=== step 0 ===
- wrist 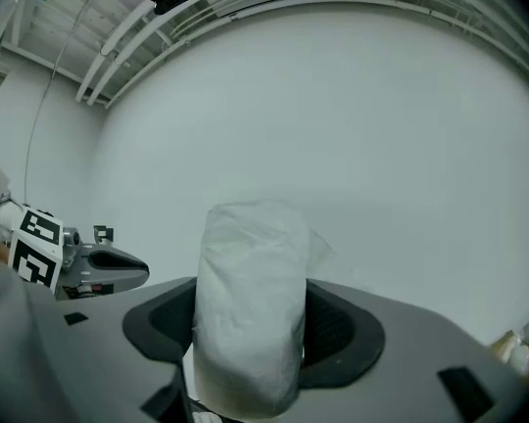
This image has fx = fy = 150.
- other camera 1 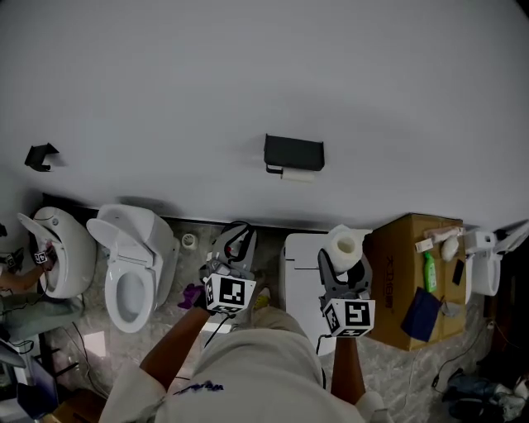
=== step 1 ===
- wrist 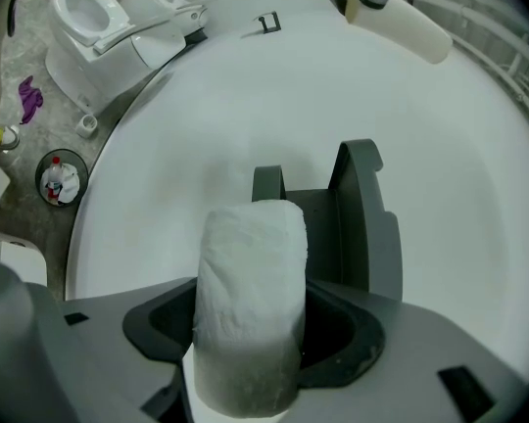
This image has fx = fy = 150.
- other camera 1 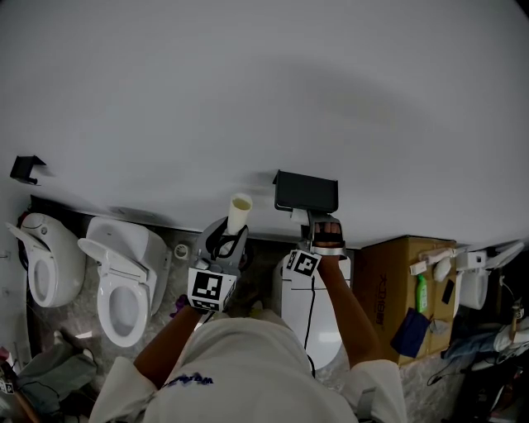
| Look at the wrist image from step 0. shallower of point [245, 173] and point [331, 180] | point [331, 180] |
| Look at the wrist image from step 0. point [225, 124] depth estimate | 0.487 m |
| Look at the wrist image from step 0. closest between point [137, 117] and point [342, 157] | point [342, 157] |
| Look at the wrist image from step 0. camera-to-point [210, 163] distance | 0.488 m |
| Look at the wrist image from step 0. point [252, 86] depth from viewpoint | 0.471 m |
